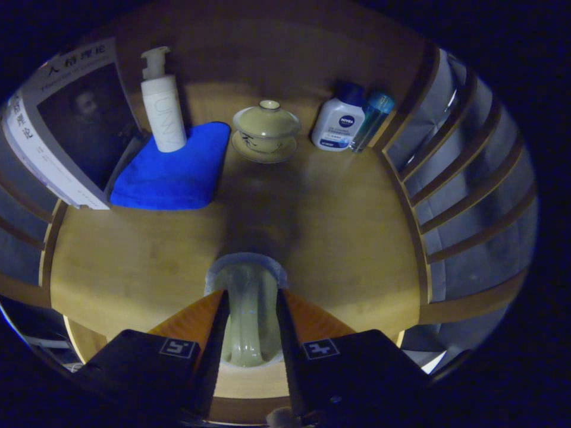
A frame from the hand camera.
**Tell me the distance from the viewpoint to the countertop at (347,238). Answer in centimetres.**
Approximately 20.5 cm

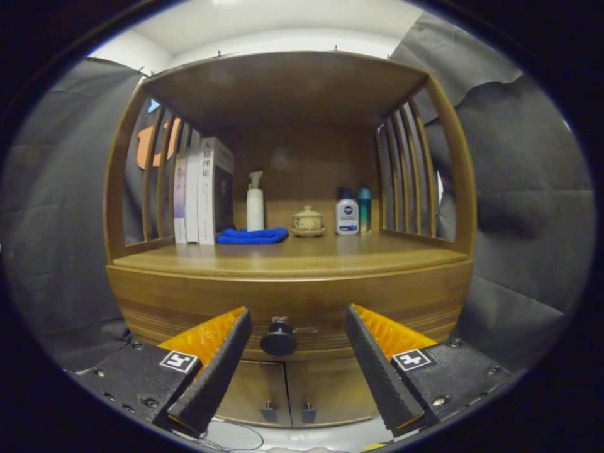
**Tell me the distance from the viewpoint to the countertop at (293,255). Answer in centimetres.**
Approximately 29.4 cm

